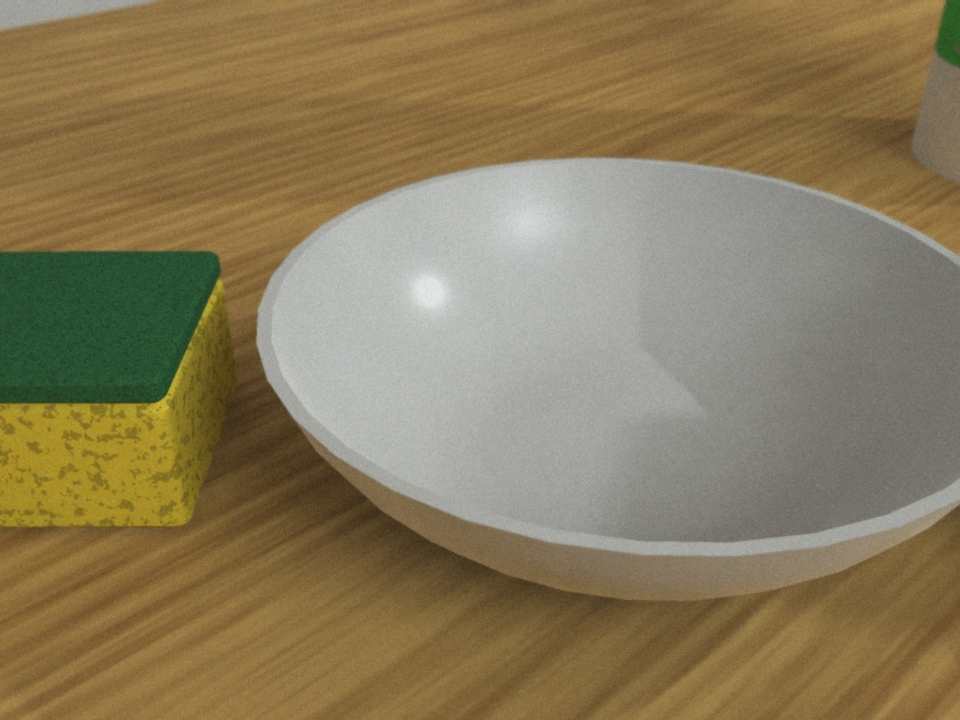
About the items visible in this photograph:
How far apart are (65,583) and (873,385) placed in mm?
185

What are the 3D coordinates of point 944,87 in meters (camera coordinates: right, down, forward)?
(0.174, -0.102, 0.385)

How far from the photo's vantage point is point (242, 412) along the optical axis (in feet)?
0.860

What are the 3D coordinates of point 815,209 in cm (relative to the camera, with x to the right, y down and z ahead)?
(8.8, -3.9, 26.9)

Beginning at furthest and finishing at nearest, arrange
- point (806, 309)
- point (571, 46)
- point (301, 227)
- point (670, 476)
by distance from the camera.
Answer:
point (571, 46) → point (301, 227) → point (806, 309) → point (670, 476)

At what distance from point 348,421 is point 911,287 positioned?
0.137 metres

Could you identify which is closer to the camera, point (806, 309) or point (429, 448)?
point (429, 448)

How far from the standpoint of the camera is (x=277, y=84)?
486mm

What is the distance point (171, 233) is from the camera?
35.0cm

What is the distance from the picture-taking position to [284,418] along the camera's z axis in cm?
26.0

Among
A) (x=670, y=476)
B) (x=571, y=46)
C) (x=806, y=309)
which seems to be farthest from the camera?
(x=571, y=46)

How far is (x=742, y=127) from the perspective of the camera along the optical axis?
1.436ft

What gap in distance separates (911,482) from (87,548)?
0.563 feet

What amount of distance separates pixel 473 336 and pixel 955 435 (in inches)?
4.71

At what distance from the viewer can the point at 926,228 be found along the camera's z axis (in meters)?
0.354

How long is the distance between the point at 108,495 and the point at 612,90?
0.334 metres

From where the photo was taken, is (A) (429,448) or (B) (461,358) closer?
(A) (429,448)

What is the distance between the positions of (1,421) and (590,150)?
0.269m

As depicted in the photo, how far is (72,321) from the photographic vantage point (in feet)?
0.729

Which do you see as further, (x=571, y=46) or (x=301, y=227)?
(x=571, y=46)

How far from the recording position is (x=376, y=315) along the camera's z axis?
25.8 centimetres

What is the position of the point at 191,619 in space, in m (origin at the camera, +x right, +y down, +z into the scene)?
(-0.057, 0.051, 0.203)

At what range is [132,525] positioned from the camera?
0.223m
